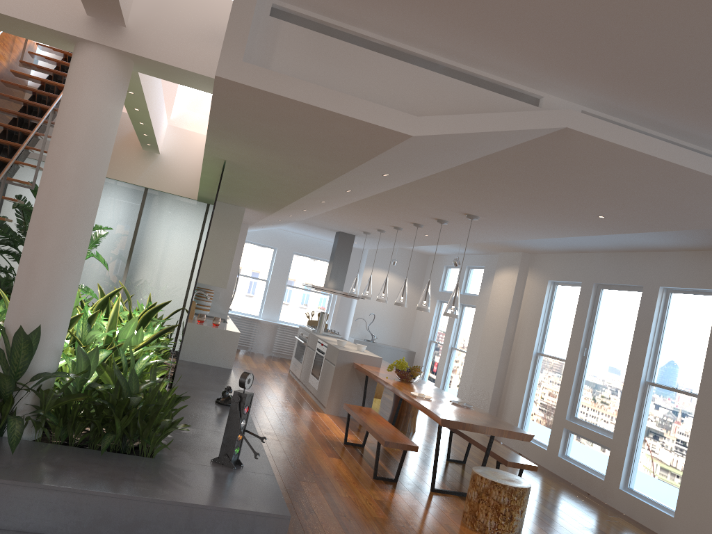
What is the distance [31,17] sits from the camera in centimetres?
333

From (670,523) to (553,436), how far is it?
1.99 metres

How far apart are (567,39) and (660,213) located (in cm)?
215

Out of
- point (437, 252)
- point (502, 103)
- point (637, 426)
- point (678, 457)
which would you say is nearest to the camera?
point (502, 103)

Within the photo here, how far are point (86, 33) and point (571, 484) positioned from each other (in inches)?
256

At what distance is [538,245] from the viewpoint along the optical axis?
799cm

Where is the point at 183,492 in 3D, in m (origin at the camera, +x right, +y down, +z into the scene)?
(-0.87, 1.13, 3.10)

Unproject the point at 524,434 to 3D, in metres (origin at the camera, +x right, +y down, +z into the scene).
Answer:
(1.44, 1.43, 5.28)

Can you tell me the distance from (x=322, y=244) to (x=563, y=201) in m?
8.58

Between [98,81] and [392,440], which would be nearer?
[98,81]

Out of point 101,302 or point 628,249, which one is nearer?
point 101,302

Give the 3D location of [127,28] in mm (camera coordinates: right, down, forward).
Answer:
(-1281, -1340, 3459)

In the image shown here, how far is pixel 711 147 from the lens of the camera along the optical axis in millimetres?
3256

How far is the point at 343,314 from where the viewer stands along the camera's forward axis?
1280 cm

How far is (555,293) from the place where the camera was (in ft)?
27.5

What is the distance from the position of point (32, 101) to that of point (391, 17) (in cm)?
473

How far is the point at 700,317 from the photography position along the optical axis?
5986mm

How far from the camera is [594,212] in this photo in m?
4.58

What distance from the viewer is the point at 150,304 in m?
6.34

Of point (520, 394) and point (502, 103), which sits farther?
point (520, 394)

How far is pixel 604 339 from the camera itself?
282 inches

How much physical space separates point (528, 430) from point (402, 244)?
3.46 metres

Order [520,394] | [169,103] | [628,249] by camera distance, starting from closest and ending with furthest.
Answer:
[628,249] < [169,103] < [520,394]
